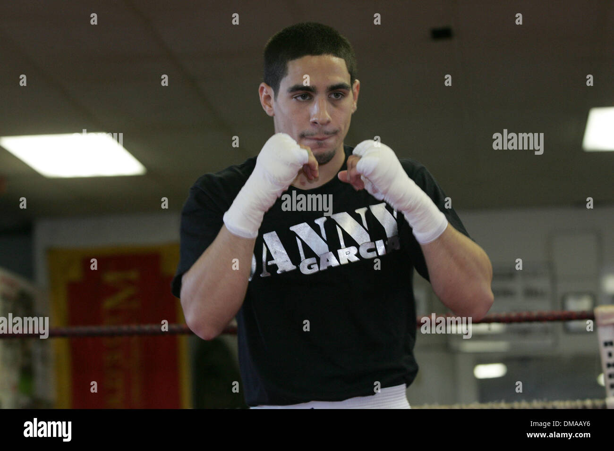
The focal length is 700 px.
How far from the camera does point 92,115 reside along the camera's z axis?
3850mm

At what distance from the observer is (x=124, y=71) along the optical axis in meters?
3.40

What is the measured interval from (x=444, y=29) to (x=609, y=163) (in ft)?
7.45

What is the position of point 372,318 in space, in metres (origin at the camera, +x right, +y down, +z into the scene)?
(0.11, 0.16, 1.22)

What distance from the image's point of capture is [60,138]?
4.14 meters

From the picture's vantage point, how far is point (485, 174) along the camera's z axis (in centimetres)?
496

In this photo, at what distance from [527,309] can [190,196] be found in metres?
4.60

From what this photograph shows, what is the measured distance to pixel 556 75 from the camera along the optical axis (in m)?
3.51

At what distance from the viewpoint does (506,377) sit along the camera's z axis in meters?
5.30

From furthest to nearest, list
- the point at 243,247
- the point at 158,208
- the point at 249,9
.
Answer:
the point at 158,208, the point at 249,9, the point at 243,247

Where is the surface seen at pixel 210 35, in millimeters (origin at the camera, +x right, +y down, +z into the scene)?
(-429, -851, 3117)

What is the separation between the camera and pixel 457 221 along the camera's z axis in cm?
134

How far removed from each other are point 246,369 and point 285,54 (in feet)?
1.99

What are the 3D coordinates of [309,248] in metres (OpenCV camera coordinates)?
(0.00, 0.04, 1.26)

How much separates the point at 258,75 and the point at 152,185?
6.34ft

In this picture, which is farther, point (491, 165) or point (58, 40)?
point (491, 165)

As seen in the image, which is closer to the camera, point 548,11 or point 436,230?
point 436,230

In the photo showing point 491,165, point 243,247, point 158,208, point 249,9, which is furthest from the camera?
point 158,208

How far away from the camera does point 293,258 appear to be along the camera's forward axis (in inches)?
49.5

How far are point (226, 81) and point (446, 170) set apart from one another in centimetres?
199

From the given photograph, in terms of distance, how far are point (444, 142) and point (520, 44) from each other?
1.19 metres

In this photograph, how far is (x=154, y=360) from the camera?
531cm

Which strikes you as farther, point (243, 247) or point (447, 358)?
point (447, 358)
